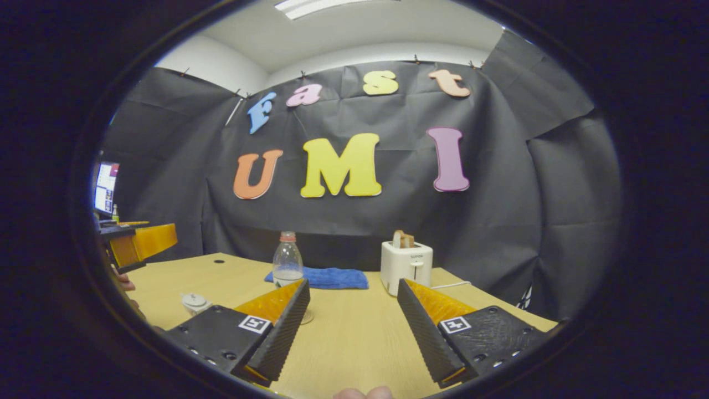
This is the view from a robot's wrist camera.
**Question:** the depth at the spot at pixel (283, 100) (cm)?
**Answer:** about 95.6 cm

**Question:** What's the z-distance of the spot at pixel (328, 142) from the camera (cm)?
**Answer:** about 76.3 cm

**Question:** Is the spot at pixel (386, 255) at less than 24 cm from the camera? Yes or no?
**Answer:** no

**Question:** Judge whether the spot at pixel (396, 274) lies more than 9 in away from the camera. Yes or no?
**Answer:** yes

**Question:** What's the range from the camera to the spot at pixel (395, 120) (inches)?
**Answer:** about 26.4 in

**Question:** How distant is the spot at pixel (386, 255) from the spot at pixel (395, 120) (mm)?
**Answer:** about 626 mm

